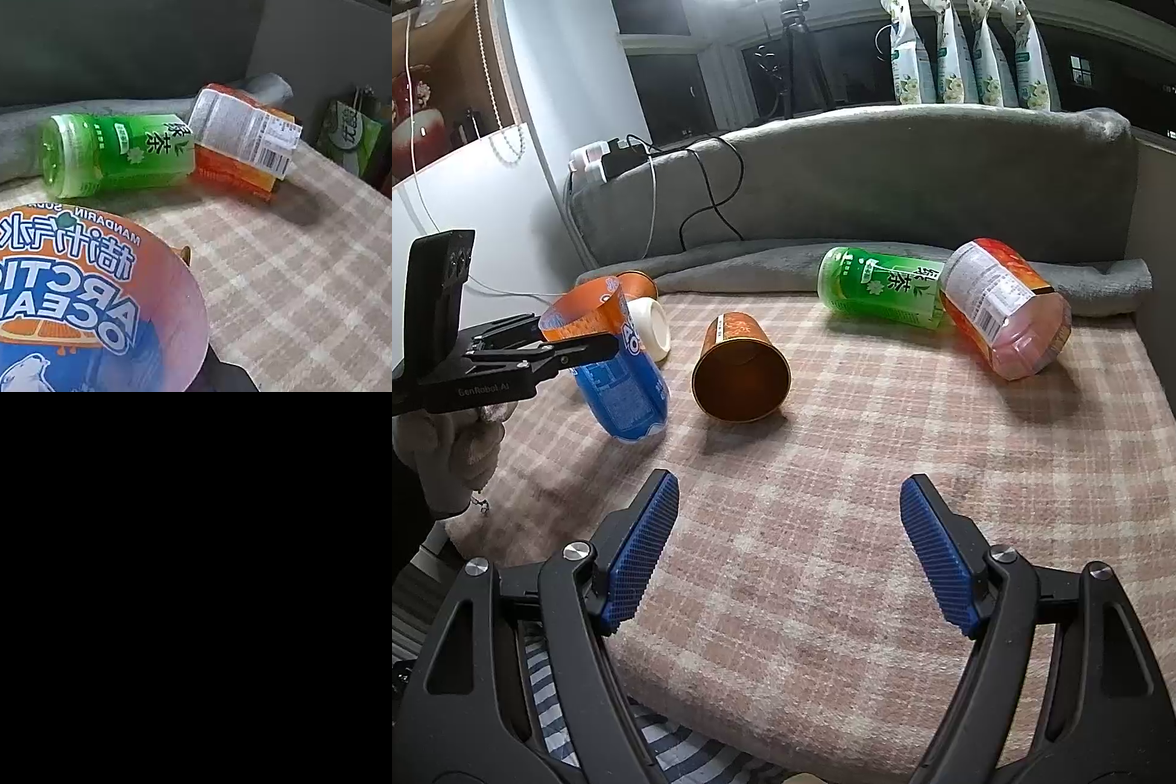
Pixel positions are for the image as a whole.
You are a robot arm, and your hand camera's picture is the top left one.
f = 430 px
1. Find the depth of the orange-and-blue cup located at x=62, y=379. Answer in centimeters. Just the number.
12.3
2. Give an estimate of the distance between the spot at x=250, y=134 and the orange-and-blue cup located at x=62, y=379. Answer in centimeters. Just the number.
27.4
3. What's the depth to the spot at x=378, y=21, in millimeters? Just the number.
798
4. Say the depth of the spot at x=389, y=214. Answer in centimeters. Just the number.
44.2
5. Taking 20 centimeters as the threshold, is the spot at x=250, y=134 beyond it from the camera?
yep
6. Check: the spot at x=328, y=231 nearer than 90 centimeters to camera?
yep
